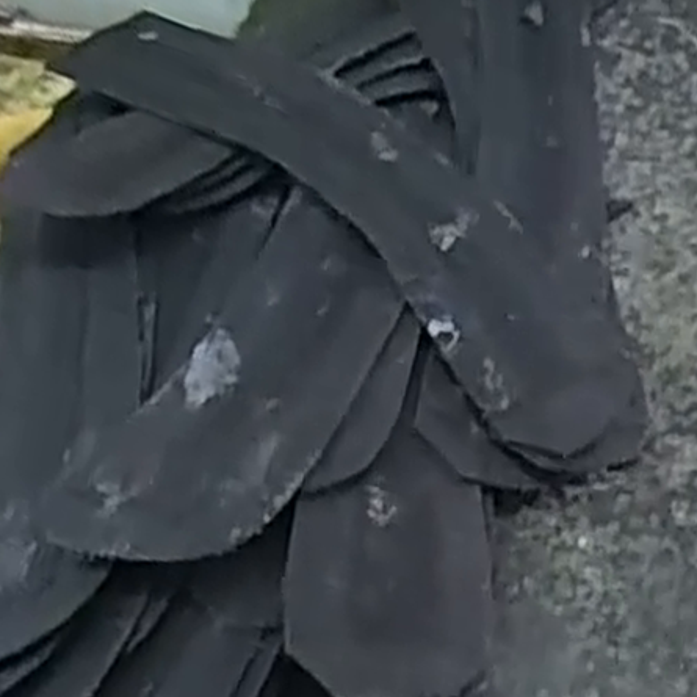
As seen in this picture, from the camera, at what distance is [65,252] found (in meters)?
0.270

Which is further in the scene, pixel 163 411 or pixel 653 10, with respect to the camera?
pixel 653 10

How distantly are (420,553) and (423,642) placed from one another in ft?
0.061

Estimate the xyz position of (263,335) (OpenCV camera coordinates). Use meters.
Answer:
(-0.016, -0.002, 0.237)

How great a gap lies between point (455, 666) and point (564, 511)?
0.166 ft

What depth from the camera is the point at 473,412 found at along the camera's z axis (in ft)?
0.767

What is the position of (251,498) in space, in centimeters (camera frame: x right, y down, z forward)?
(-1.6, 2.6, 20.5)

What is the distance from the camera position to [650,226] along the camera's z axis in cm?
28.6

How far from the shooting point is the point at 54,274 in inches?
10.54

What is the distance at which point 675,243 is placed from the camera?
28.2 cm

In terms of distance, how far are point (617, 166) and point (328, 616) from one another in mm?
155

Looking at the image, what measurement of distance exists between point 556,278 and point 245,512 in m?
0.092

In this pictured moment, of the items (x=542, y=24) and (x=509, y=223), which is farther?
(x=542, y=24)

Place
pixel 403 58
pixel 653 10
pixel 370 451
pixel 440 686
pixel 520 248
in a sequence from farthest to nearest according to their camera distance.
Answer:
pixel 653 10, pixel 403 58, pixel 520 248, pixel 370 451, pixel 440 686

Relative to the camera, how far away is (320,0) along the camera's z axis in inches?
13.31

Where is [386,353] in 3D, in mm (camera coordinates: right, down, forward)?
(8, 1, 237)

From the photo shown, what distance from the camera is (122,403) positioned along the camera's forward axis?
0.229 meters

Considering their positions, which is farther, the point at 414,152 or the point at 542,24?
the point at 542,24

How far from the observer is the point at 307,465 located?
21.2cm

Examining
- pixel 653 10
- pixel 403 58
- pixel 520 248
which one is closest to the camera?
pixel 520 248

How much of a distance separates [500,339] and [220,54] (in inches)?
4.34

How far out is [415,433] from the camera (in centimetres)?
22.8
